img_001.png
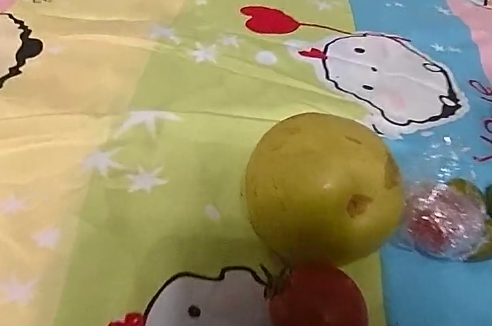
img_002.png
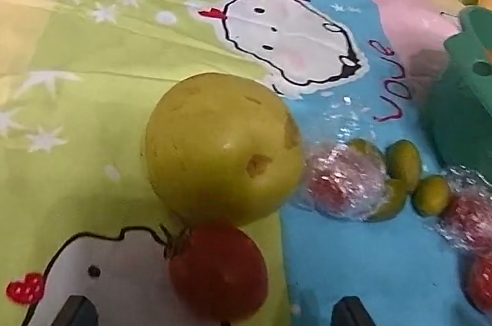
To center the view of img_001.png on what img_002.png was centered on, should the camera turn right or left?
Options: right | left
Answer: right
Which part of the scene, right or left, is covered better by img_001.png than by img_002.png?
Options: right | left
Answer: left
